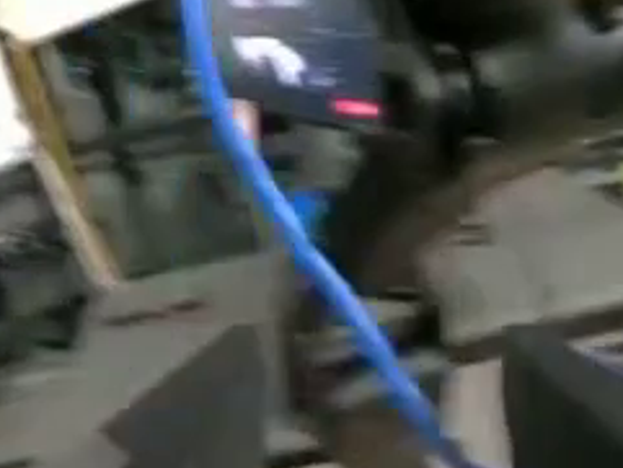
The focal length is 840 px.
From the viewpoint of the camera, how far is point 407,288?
1.456 ft

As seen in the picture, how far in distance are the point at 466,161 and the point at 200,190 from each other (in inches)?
135.80

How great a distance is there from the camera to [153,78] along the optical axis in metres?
3.52

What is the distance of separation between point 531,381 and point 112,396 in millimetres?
1018

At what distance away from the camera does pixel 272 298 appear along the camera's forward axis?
1203 mm

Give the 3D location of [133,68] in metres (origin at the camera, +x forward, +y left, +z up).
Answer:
(3.507, 0.753, 0.700)

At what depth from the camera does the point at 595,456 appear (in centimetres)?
7.6

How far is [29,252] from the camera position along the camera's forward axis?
3.54 m

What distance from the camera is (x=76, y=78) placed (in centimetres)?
344.8

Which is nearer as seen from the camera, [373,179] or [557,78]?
[557,78]

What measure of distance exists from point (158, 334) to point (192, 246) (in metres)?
2.39

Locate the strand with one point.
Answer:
(363, 329)

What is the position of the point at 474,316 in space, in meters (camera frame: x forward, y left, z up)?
(0.892, -0.173, -0.087)

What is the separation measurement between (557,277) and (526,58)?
2.480 ft

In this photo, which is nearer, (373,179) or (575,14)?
(575,14)

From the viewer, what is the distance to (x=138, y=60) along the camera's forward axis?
3508 millimetres

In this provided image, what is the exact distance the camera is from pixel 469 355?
871mm
